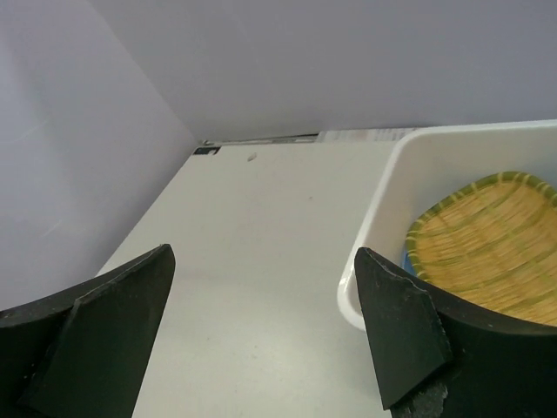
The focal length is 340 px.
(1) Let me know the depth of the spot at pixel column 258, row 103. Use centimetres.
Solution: 86.5 centimetres or so.
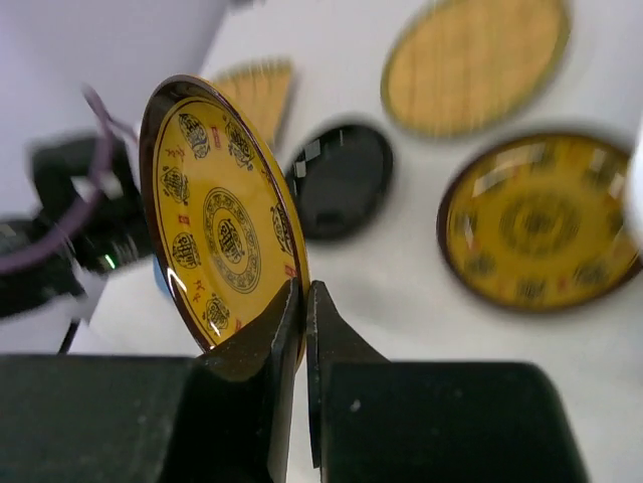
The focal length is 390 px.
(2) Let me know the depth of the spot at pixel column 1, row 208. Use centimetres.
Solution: 62.0 centimetres or so.
